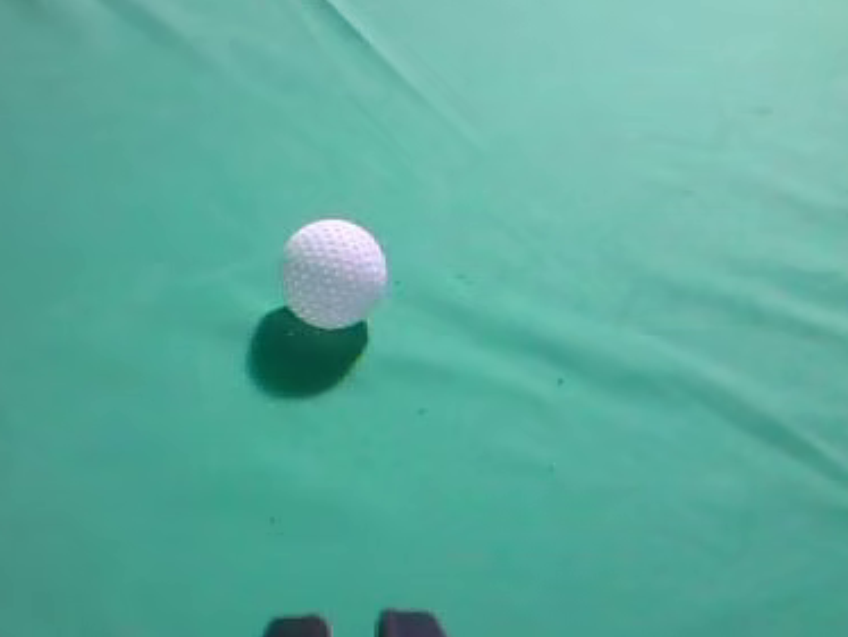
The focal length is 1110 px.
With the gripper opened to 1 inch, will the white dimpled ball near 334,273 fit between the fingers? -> no
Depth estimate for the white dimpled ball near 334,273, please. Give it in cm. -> 38.9
